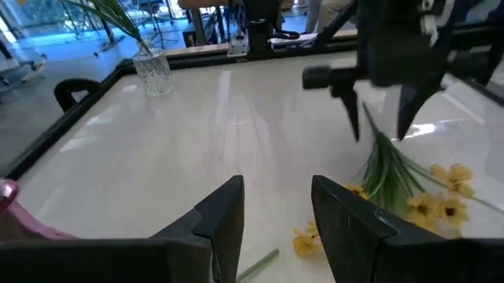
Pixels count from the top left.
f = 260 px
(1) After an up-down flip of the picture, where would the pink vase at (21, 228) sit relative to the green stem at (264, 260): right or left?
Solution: Left
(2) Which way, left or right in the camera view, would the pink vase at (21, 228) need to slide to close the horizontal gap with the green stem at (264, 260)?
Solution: Right
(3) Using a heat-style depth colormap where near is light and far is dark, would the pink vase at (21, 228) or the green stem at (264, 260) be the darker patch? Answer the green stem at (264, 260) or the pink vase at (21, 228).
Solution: The green stem
